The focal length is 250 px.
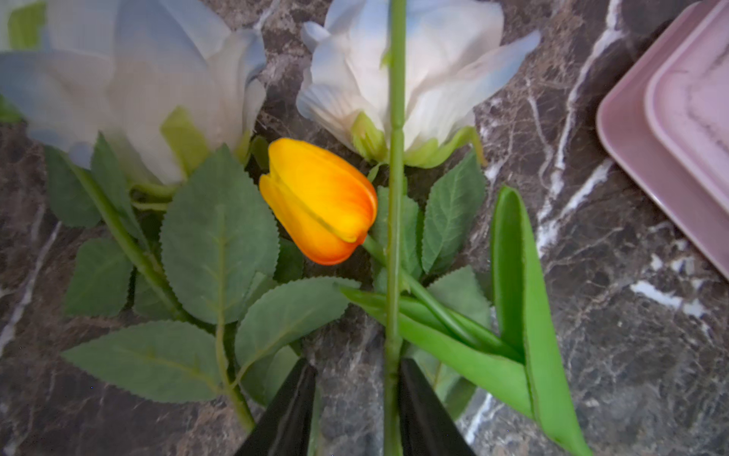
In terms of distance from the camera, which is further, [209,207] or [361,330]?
[361,330]

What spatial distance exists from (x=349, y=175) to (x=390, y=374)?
0.227ft

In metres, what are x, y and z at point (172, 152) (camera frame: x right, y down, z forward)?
(-0.060, -0.023, 0.083)

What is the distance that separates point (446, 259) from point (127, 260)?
142 mm

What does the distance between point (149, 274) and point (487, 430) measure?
168 mm

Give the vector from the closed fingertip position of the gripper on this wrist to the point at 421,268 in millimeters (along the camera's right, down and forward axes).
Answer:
(29, -34, 18)

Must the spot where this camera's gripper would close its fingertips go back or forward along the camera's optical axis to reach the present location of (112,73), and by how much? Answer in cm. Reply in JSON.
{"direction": "back", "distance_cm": 2.6}

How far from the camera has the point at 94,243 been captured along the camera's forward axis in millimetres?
115

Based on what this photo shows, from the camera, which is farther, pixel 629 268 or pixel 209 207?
pixel 629 268

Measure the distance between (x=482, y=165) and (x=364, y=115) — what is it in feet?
0.247

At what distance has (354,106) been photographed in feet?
0.275

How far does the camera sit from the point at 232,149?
0.315 feet

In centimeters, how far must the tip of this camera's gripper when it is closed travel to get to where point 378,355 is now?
3.5

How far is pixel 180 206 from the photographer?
90 mm

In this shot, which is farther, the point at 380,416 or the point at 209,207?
the point at 380,416

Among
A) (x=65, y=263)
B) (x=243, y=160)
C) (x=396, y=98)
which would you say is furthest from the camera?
(x=65, y=263)

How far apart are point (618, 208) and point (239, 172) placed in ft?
0.593

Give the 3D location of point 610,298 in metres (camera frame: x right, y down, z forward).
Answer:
(0.130, 0.034, 0.129)

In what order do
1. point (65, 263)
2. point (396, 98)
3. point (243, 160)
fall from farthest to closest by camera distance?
point (65, 263) > point (243, 160) > point (396, 98)

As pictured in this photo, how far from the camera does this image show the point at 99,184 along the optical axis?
95mm

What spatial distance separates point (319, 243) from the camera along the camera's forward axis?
3.30 inches

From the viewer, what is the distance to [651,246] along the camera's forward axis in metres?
0.130

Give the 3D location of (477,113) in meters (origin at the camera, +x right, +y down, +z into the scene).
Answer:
(0.061, -0.054, 0.129)

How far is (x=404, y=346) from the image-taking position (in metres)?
0.108

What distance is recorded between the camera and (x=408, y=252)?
0.107 meters

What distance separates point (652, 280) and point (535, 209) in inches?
2.72

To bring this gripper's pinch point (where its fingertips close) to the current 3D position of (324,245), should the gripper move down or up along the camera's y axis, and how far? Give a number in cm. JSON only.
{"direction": "up", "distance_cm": 4.5}
